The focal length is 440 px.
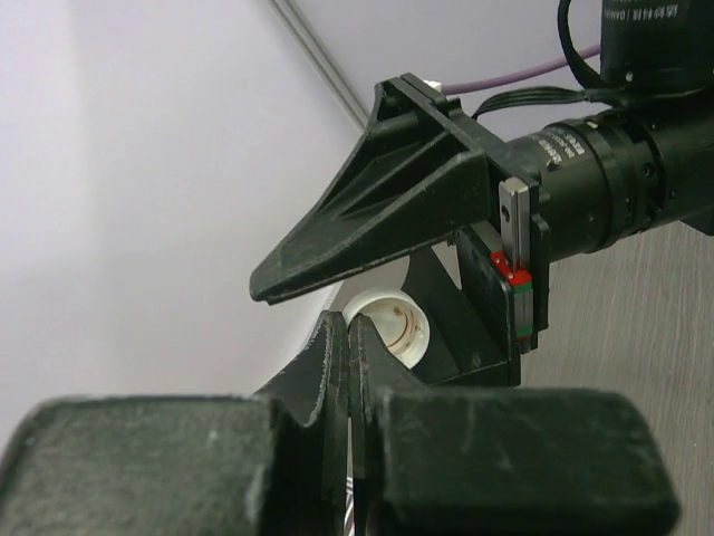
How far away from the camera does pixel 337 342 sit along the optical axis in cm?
12.1

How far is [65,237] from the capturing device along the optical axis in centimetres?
59.2

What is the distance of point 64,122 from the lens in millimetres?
590

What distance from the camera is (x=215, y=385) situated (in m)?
0.74

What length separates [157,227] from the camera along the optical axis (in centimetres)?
67.7

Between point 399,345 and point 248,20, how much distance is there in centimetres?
81.8

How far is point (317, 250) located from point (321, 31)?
0.83 m

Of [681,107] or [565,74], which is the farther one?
[565,74]

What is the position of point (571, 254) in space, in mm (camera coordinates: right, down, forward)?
(90, -7, 183)

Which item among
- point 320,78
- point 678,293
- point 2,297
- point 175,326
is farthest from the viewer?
point 320,78

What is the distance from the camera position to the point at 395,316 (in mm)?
155

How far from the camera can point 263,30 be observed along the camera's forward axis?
810 mm

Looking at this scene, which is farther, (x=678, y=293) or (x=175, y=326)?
(x=175, y=326)

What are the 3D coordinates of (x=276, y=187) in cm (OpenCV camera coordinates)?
(-15.5, -15.7, 82.8)

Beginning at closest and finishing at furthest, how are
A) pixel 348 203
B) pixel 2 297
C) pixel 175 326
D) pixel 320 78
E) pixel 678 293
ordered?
pixel 348 203 < pixel 678 293 < pixel 2 297 < pixel 175 326 < pixel 320 78

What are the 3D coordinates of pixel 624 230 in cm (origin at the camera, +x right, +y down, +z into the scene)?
(10.8, -1.6, 17.7)

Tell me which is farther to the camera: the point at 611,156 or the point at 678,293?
the point at 678,293

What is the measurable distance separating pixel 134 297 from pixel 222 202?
212mm

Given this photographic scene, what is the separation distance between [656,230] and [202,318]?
68.2cm

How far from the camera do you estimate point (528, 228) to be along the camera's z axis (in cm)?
14.6

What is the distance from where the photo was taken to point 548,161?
0.17m

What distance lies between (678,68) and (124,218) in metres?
0.67

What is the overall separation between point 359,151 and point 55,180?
0.59 meters
